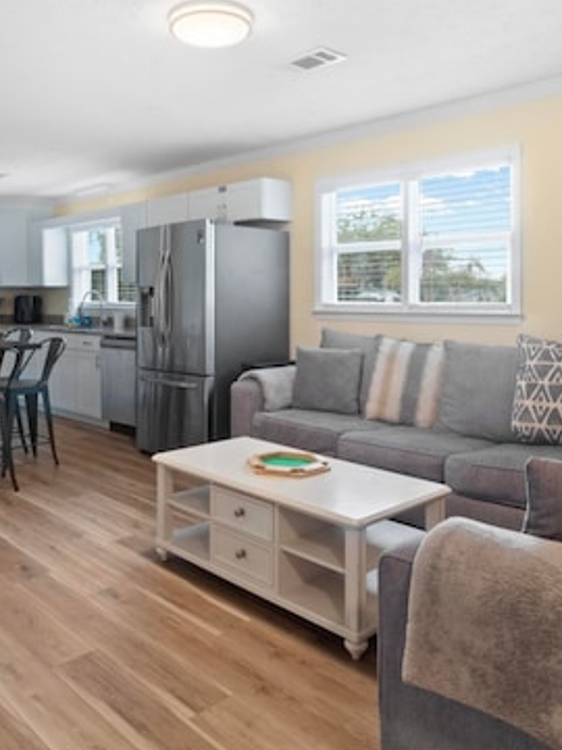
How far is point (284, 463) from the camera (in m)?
2.851
